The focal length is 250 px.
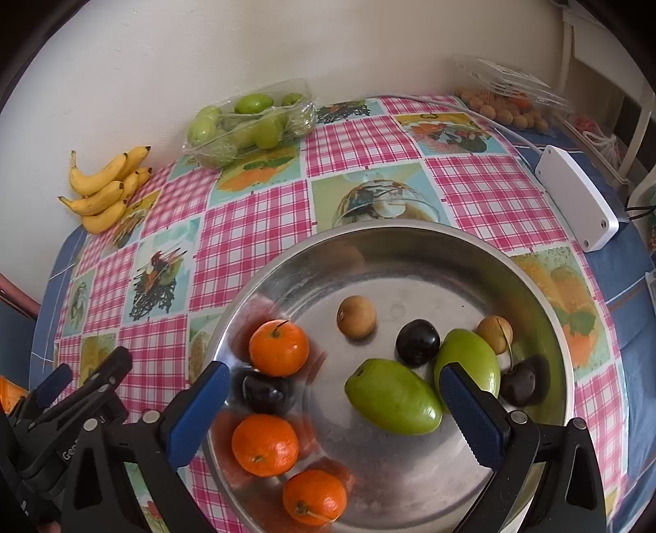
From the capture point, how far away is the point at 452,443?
12.5 centimetres

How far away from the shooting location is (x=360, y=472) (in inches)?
5.06

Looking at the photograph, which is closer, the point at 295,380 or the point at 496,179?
the point at 295,380

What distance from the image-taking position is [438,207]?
7.92 inches

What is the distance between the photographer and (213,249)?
229mm

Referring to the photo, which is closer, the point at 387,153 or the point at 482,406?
the point at 482,406

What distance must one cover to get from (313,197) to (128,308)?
25.2 centimetres

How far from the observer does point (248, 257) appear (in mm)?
216

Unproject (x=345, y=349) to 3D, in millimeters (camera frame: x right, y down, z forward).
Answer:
(8, 40, 166)

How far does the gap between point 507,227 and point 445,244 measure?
8.8 centimetres

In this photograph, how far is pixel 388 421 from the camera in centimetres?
11.4

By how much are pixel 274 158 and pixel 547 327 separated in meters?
0.321

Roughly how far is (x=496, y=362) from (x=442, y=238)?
0.284ft

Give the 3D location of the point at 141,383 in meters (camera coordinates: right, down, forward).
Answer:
(-0.188, 0.093, 0.183)

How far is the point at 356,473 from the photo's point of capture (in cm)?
12.9

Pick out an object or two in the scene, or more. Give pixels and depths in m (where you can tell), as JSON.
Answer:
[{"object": "steel bowl", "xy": [533, 295], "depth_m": 0.122}, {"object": "bananas", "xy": [107, 189]}, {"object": "white box", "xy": [578, 197]}]

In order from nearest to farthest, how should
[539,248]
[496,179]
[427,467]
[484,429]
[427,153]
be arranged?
[484,429]
[427,467]
[539,248]
[496,179]
[427,153]

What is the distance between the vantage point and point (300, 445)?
14.3 cm
